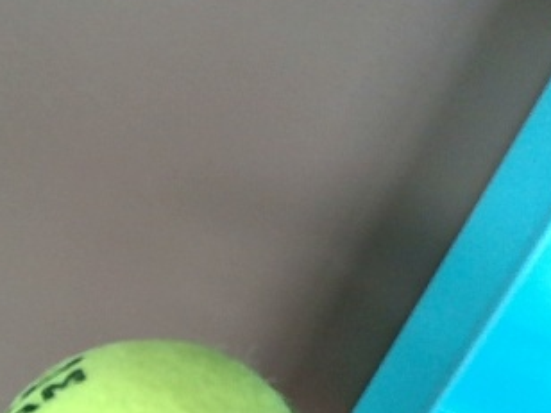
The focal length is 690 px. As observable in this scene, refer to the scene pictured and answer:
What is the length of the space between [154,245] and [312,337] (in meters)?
0.12

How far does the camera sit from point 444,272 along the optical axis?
44.8 centimetres

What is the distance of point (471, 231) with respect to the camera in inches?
17.32

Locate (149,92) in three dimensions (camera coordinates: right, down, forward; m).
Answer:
(-0.074, -0.066, 0.402)

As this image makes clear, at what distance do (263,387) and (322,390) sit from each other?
1.195 ft

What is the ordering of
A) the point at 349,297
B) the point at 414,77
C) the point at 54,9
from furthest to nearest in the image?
the point at 349,297 → the point at 414,77 → the point at 54,9

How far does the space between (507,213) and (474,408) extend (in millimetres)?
163

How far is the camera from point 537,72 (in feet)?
1.39

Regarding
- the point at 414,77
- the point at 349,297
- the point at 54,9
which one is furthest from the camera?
the point at 349,297

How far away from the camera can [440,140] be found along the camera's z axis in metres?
0.43

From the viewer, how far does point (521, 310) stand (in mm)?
475

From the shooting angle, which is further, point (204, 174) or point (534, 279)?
point (534, 279)

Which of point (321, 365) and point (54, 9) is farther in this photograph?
point (321, 365)

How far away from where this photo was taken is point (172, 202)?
42.3cm

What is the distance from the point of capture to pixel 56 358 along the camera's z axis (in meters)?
0.45

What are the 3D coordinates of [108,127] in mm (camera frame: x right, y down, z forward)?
(-99, -46, 405)

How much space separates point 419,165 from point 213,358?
0.33 metres

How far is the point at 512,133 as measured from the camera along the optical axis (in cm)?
43.3

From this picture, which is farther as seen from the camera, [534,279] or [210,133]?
[534,279]

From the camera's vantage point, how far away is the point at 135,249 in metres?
0.43

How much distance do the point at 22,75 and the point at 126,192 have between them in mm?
90

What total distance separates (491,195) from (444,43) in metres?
0.10

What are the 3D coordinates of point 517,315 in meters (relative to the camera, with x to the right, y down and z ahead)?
(0.161, 0.074, 0.476)
